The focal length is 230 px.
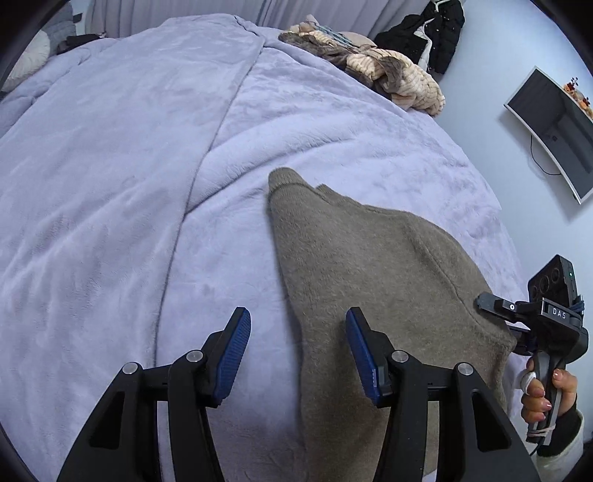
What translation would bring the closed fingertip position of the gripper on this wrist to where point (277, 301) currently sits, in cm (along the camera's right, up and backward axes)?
(-1.7, -0.4, -5.2)

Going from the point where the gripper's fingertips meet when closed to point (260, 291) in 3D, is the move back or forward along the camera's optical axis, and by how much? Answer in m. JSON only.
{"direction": "forward", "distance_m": 0.052}

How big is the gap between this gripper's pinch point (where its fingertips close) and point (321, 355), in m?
0.031

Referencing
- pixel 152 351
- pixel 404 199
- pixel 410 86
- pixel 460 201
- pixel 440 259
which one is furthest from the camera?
pixel 410 86

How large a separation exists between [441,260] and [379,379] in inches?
7.63

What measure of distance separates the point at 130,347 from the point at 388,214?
0.891 feet

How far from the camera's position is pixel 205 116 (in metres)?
0.269

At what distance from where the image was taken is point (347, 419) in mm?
111

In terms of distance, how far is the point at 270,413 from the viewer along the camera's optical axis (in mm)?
136

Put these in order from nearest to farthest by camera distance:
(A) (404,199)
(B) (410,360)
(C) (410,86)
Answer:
(B) (410,360)
(A) (404,199)
(C) (410,86)

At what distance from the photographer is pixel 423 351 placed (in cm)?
15.7

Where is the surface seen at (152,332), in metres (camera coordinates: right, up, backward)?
(-0.107, -0.058, -0.136)

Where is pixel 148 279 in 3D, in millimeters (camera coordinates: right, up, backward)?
(-117, -20, -150)

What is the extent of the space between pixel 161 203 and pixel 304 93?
1.109 feet

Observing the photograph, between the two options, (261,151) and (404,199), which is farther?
(404,199)

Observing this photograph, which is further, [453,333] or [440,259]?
[440,259]

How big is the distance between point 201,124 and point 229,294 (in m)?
0.241

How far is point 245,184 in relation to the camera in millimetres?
234

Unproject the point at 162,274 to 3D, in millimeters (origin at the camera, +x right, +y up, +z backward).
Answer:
(-108, -17, -159)

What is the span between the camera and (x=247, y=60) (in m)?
0.407

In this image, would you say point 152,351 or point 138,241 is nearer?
point 152,351

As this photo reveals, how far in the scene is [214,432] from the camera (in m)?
0.116

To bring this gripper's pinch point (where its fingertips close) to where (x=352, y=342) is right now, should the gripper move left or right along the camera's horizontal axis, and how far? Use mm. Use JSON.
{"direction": "right", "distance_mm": 26}

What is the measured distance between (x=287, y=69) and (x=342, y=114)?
0.224 m

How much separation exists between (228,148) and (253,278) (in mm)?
164

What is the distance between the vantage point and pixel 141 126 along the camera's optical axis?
22.0cm

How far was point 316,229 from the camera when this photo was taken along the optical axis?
0.178 meters
